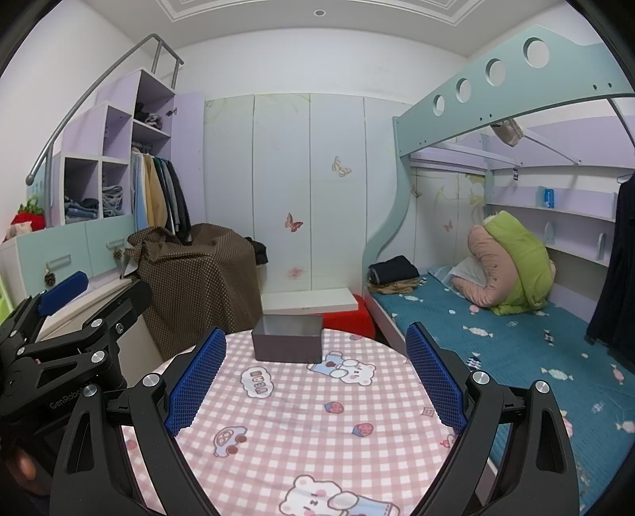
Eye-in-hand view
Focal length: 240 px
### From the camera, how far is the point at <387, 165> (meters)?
Close to 1.661 meters.

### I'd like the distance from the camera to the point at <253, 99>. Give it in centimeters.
The point at <253, 99> sits about 147.9 centimeters away.

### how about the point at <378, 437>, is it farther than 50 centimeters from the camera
No

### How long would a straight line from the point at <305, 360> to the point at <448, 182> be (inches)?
Best guess: 73.7 inches.

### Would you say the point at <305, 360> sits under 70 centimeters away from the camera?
Yes

